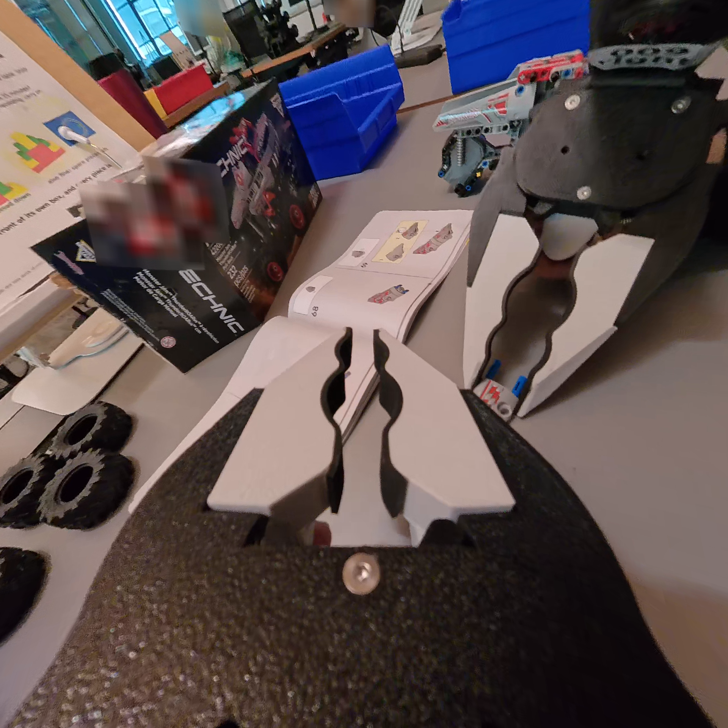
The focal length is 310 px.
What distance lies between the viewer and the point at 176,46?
13.418 ft

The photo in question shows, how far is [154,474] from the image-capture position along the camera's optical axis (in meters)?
0.234

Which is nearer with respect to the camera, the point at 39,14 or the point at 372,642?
the point at 372,642

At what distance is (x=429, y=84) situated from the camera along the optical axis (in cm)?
64.0

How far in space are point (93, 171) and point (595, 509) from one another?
475 millimetres

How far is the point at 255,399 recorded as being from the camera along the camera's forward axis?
93 mm

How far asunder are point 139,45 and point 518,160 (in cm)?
709.4

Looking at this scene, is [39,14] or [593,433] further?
[39,14]

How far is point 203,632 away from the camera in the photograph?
0.044 meters

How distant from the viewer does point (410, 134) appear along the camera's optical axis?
508 mm

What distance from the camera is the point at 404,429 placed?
0.270 feet

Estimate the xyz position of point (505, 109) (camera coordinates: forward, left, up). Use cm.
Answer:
(27.1, -12.5, 22.6)

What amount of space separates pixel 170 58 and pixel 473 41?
6219mm

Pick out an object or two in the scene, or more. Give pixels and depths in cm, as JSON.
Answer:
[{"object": "booklet", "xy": [394, 275], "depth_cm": 28.7}]

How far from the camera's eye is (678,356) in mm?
173

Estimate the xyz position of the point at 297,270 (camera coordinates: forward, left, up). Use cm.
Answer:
(35.6, 7.8, 10.9)

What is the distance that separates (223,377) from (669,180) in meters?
0.313

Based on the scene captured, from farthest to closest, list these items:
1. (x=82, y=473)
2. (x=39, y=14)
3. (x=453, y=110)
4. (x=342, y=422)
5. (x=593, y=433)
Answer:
(x=39, y=14), (x=453, y=110), (x=82, y=473), (x=342, y=422), (x=593, y=433)
